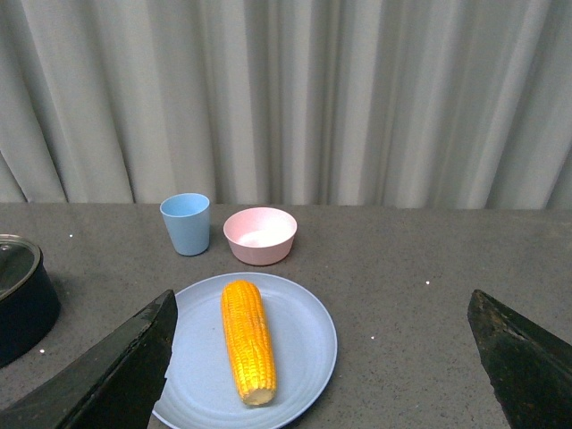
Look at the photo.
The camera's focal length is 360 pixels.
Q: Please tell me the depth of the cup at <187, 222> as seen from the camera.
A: 54.1 cm
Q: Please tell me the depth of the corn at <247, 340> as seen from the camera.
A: 37.7 cm
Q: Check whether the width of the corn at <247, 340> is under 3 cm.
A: no
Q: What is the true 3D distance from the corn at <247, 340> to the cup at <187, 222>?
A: 23.2 cm
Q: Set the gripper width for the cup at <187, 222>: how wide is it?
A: 6.9 cm
